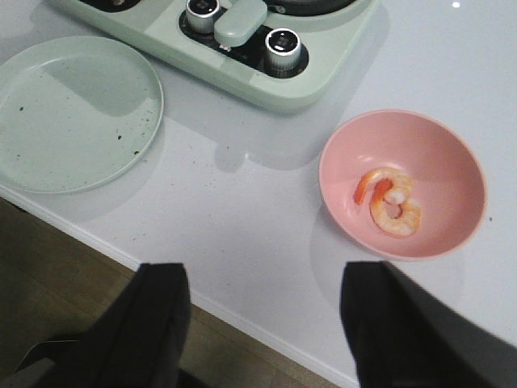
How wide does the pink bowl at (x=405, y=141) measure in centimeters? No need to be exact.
13 centimetres.
